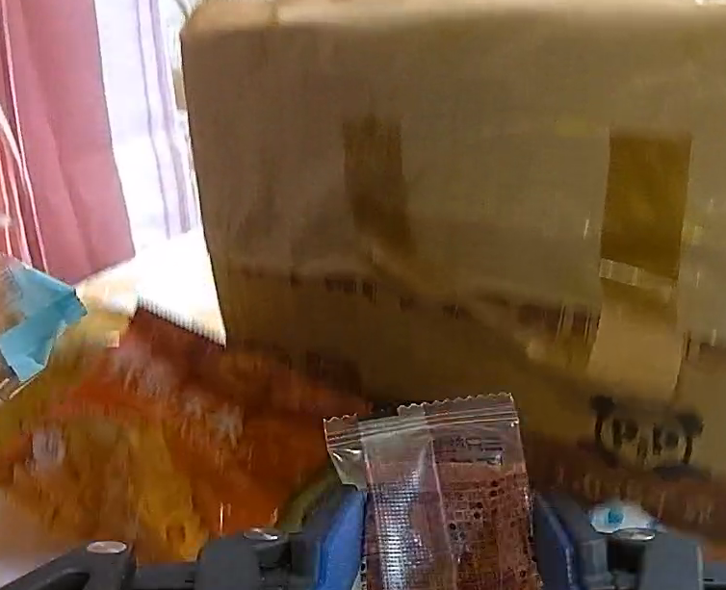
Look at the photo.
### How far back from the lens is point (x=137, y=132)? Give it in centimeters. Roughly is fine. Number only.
73

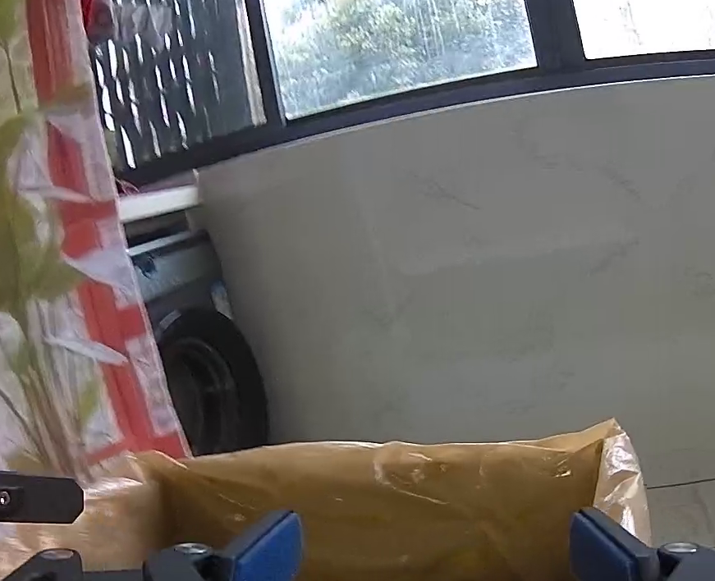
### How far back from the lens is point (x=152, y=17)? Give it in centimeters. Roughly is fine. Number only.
148

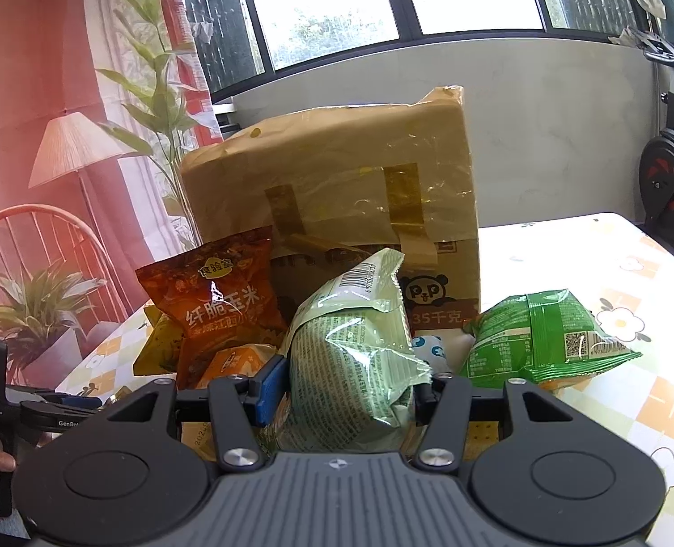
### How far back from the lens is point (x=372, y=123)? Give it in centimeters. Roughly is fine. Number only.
24

